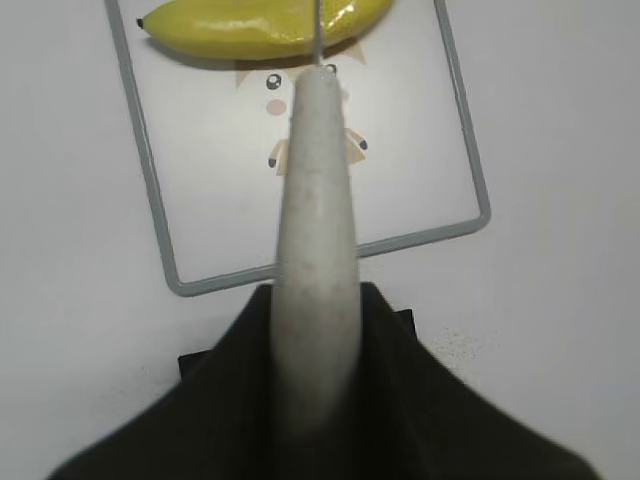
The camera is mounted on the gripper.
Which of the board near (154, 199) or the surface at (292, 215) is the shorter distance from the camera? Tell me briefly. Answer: the surface at (292, 215)
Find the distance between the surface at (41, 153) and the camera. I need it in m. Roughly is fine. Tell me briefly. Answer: Maybe 0.32 metres.
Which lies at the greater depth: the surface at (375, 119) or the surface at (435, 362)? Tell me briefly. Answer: That's the surface at (375, 119).
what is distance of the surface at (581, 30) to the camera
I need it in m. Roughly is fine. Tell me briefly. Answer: I'd say 0.35 metres.
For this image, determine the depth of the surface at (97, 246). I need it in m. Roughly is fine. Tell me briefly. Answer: The camera is 0.32 metres from the surface at (97, 246).
